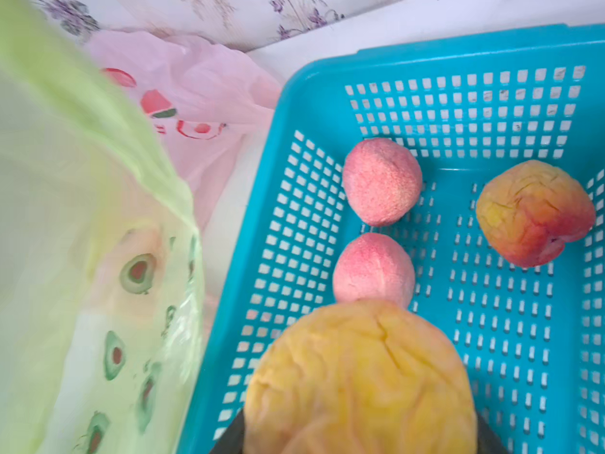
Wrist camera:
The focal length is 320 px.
quick check: the peach @ (361, 406) or point (462, 64) closer to cam? Tell me briefly.
Going with the peach @ (361, 406).
please estimate depth for point (302, 140)
Answer in a sentence.
I'd say 0.282 m.
Which one is less deep in the scene, point (339, 105) or point (351, 43)? Tell me briefly.
Point (339, 105), I think.
Is point (259, 346) nearer to the camera than point (291, 425), or the other way round? Answer in a sentence.
The closer one is point (291, 425).
Compute the depth of point (416, 223) in camera coordinates. Answer in a sentence.
That's 0.289 m.
Between point (416, 223) and the peach @ (361, 406), what's the distance? Tell me briefly.
Roughly 0.243 m in a straight line.
